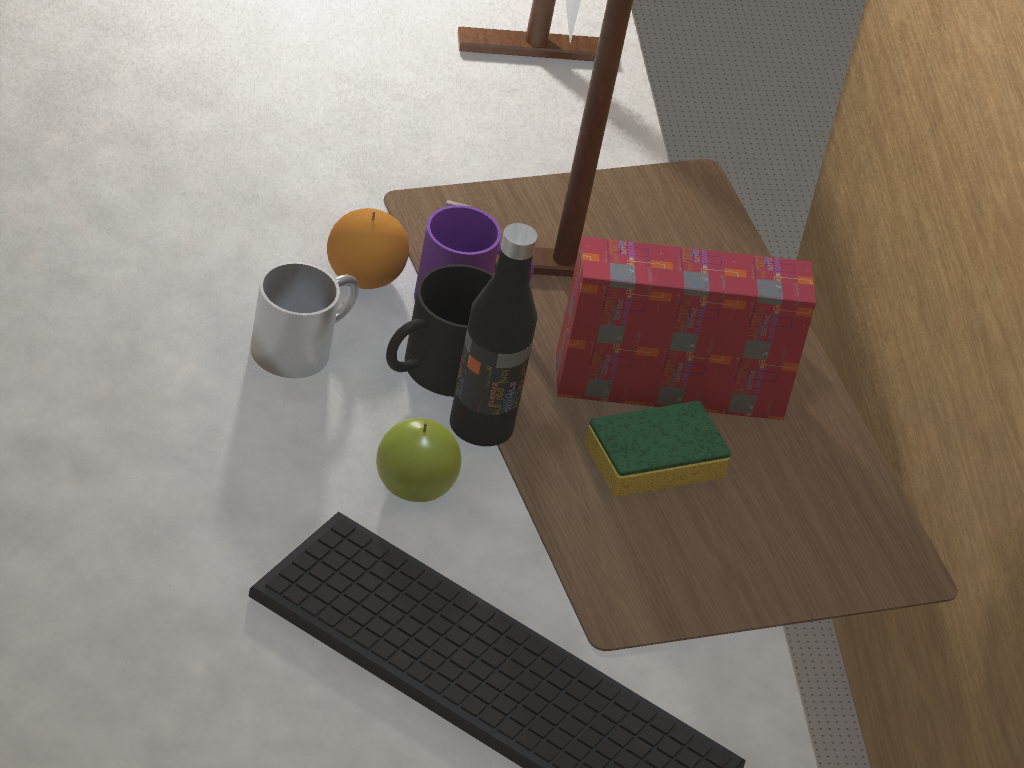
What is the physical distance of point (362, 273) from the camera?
3677 mm

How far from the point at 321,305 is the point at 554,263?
0.851 ft

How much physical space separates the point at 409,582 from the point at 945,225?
93.6cm

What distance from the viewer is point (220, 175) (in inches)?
149.95

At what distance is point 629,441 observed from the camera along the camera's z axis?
356.6cm

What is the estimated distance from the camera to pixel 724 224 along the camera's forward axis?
3869mm

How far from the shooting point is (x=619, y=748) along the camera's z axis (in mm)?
3310

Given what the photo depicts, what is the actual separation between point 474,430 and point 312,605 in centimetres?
27.8

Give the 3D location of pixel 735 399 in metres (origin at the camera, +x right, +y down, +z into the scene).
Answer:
(0.208, 0.014, 3.649)

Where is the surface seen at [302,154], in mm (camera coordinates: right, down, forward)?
(-206, -226, 3852)

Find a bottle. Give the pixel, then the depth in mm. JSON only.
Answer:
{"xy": [497, 346], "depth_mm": 3497}

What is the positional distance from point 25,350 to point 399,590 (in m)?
0.441

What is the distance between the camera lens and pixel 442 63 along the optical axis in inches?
157.22

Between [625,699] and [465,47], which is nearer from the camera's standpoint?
[625,699]

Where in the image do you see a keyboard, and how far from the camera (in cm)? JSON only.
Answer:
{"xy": [472, 659], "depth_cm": 336.0}

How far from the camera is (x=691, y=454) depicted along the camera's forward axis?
3566mm

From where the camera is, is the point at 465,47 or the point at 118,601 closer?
the point at 118,601

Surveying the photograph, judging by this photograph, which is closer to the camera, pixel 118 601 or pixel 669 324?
pixel 118 601

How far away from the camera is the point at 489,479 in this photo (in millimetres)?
3552
